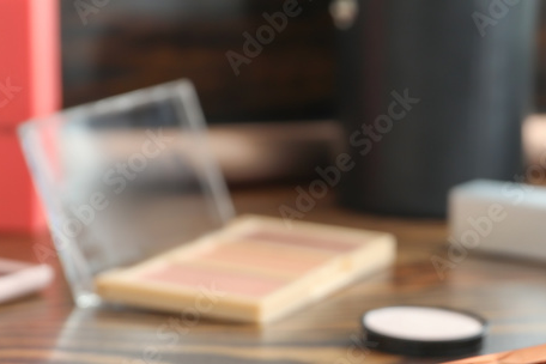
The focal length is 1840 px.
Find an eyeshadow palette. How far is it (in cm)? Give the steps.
Location: (252, 268)
Endpoints: (96, 290), (395, 249)
Size in the image = √((395 - 96)² + (290 - 249)²) = 302 px
Physical size ≈ 7.7 cm
Depth = focal length · physical size / size in the image = 1840 · 7.7 / 302 = 46.9 cm
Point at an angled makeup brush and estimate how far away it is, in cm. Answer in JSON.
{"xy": [516, 361], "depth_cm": 36.8}
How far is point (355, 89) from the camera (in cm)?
54.6
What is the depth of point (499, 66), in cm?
54.0
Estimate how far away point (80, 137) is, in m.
0.458
